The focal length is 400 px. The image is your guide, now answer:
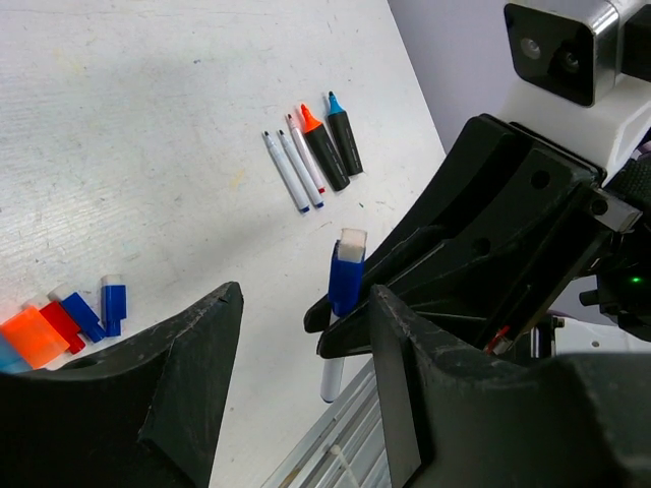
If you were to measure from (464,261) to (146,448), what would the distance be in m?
0.130

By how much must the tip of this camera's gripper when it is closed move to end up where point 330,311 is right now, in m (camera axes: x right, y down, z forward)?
(0.011, 0.011, 0.024)

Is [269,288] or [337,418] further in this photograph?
[337,418]

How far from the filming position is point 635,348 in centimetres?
38.6

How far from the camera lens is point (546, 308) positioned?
181mm

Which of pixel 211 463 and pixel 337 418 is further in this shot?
pixel 337 418

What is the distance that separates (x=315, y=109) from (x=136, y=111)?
0.685ft

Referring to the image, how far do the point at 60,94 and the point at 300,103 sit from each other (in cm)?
23.5

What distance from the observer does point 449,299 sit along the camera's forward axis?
0.584 feet

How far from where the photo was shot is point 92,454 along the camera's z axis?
58 mm

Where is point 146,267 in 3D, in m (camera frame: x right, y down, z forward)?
(-0.123, 0.014, 0.286)

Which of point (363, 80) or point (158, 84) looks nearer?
point (158, 84)

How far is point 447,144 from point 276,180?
42.8 cm

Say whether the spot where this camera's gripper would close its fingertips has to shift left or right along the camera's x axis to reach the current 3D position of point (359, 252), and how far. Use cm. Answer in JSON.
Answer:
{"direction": "right", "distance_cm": 2.1}

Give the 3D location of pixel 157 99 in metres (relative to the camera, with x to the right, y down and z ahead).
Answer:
(-0.127, -0.118, 0.314)

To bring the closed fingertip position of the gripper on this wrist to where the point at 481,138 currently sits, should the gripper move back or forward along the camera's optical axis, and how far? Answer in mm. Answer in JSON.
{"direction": "forward", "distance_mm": 22}

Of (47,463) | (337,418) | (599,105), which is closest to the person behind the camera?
(47,463)

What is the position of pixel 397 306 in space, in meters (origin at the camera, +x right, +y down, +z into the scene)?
(0.023, 0.017, 0.117)

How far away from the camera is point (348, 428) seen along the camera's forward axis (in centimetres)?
40.7

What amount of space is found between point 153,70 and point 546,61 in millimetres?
282

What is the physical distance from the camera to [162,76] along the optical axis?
0.321 m

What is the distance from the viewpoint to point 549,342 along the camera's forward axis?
429 mm

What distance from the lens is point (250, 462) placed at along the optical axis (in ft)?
1.041

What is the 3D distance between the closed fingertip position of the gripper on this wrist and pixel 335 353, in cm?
3.7

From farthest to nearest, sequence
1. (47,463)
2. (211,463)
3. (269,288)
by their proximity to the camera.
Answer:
(269,288) → (211,463) → (47,463)

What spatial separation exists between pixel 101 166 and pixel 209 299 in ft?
0.667

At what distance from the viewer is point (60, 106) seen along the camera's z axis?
26.3cm
